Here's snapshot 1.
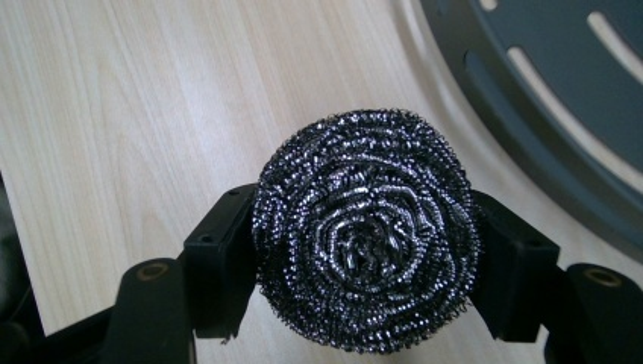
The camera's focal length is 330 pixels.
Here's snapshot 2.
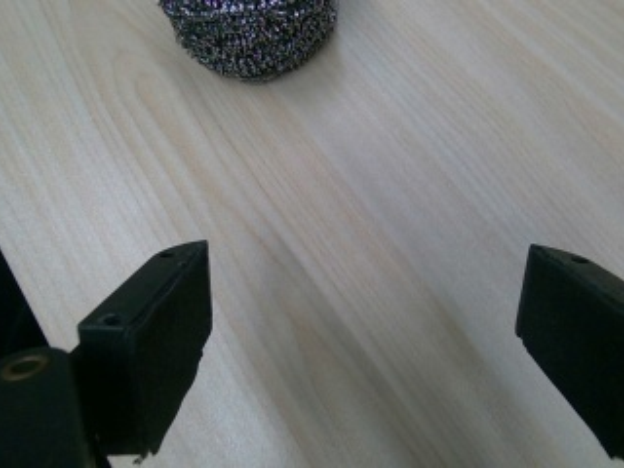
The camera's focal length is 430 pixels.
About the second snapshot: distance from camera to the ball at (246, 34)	12.4cm
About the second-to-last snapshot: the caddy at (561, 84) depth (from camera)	15.4cm
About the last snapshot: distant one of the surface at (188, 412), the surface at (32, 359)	The surface at (188, 412)
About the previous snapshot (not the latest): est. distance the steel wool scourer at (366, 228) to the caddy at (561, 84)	15.0cm
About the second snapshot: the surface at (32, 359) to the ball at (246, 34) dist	10.1cm
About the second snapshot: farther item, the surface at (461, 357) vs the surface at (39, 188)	The surface at (39, 188)
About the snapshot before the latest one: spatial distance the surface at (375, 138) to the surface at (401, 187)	1.1cm
